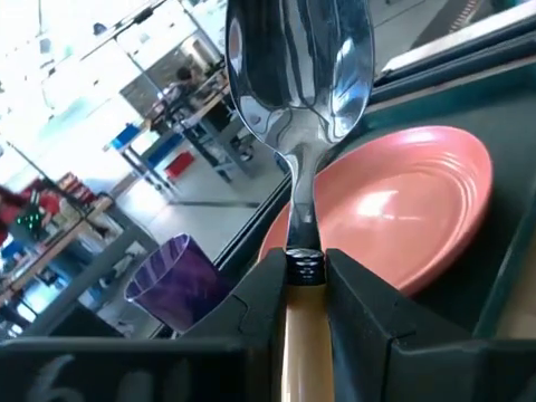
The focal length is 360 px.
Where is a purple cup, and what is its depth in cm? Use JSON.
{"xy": [178, 288], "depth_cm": 35.3}
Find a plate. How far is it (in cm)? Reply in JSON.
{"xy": [403, 191], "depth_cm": 38.5}
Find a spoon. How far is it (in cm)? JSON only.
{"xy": [294, 73], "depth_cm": 12.2}
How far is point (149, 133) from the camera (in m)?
4.22
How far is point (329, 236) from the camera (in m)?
0.41
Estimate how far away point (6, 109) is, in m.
3.59
